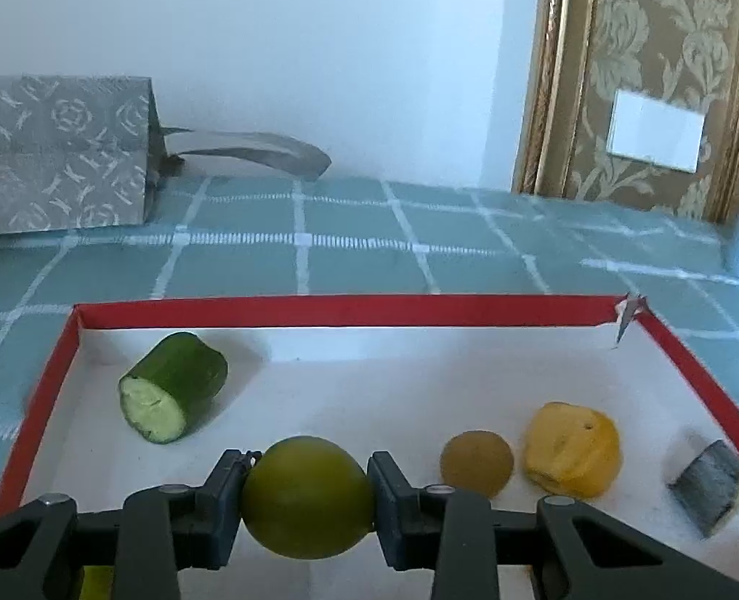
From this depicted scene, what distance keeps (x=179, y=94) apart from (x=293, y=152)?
0.239 m

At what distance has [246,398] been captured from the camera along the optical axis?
0.241 metres

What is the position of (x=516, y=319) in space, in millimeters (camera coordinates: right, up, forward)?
(82, -10, 297)

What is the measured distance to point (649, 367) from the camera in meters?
0.291

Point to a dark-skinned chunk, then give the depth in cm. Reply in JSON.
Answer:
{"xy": [712, 484], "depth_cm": 18.8}

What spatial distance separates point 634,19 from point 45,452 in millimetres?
765

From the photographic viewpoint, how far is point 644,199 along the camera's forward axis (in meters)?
0.716

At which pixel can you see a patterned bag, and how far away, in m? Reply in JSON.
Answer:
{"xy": [22, 155], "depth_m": 0.348}

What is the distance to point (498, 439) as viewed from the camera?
0.675 ft

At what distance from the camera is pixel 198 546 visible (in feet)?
0.300

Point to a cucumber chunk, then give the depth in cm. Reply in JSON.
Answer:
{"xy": [174, 386], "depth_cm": 20.1}

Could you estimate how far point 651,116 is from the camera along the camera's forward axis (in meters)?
0.654

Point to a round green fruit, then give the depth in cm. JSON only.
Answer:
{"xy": [307, 497], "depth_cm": 12.2}

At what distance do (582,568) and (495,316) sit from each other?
229 millimetres

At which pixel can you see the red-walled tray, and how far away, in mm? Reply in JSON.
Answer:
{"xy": [348, 309], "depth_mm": 273}

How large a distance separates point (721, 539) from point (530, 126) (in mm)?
541

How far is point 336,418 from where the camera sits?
0.238 meters

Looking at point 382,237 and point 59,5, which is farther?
point 59,5

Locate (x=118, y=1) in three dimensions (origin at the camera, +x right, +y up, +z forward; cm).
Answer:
(-30.1, 38.2, 55.4)

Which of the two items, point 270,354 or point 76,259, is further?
point 76,259

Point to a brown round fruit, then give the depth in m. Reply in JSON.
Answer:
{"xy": [477, 464], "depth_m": 0.198}

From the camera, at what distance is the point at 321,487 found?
12.4 cm
